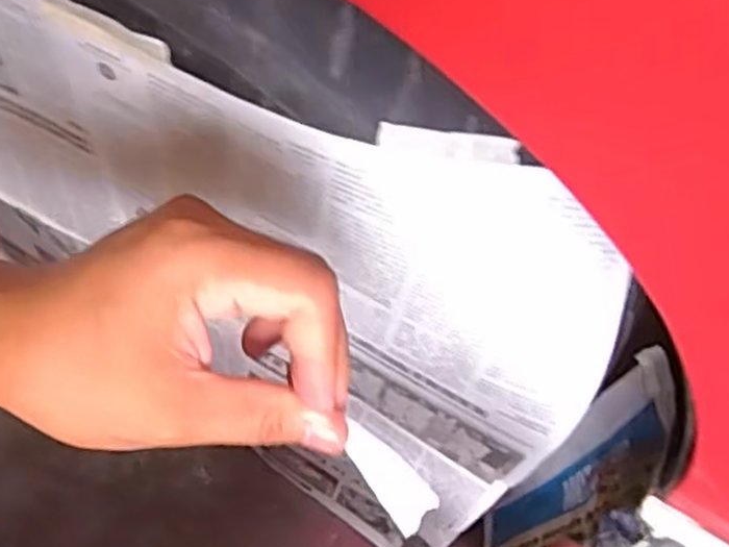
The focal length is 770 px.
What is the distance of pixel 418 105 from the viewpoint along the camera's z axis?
1.109ft

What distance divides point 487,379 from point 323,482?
0.35 m

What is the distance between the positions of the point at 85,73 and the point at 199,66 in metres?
0.09

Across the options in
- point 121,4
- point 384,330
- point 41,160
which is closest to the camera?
point 121,4

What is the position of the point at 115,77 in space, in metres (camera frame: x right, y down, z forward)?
(-0.124, -0.098, 0.376)

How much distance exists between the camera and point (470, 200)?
360mm

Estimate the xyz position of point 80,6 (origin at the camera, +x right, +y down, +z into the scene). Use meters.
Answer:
(-0.131, -0.124, 0.348)

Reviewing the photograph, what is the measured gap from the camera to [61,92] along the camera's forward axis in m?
0.42

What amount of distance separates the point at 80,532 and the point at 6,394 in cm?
56.2

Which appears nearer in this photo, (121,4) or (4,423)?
(121,4)

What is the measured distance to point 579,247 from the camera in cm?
38.6

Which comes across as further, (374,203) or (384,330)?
(384,330)

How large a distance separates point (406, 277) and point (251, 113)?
0.11m

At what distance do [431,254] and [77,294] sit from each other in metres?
0.18

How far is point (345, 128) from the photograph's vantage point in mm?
333

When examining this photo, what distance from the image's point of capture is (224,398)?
25.4 centimetres

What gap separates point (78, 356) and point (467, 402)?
0.26 meters

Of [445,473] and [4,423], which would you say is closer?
[445,473]

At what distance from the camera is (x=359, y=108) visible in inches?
13.05

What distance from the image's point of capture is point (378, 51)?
33.3 centimetres

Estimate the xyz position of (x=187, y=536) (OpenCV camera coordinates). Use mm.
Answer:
(-177, 267, 754)

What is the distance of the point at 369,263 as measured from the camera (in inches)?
15.38

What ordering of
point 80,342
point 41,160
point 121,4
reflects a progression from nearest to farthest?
point 80,342 → point 121,4 → point 41,160
